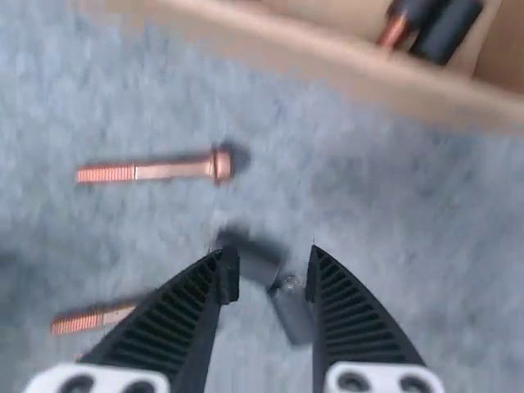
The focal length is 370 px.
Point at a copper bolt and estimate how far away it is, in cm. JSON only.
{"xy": [215, 165], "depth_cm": 16.7}
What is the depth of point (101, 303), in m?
0.19
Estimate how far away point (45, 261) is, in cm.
18.6
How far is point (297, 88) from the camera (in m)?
0.18
